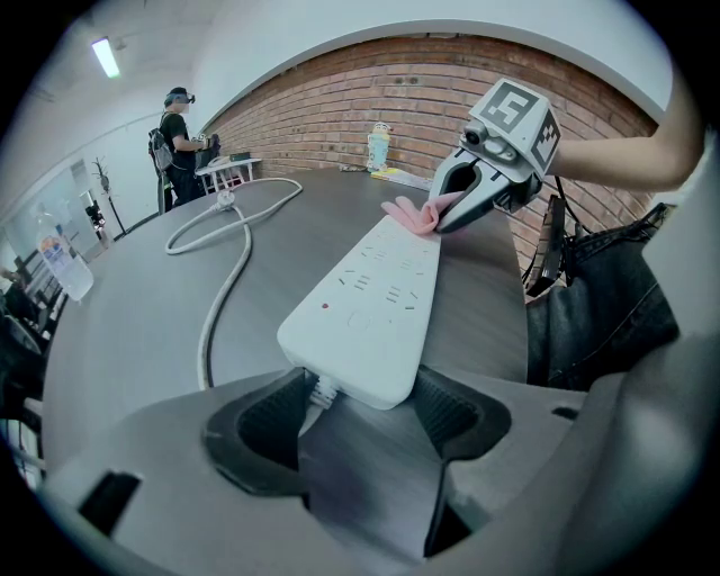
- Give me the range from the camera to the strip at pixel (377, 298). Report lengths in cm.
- Approximately 12.1 centimeters
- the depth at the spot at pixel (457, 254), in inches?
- Approximately 9.3 inches
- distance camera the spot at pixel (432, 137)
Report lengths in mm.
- Approximately 570 millimeters
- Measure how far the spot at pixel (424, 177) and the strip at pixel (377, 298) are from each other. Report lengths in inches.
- Approximately 32.3 inches
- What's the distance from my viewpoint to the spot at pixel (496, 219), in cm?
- Approximately 42.3 centimeters
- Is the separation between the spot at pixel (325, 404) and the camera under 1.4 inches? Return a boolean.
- False
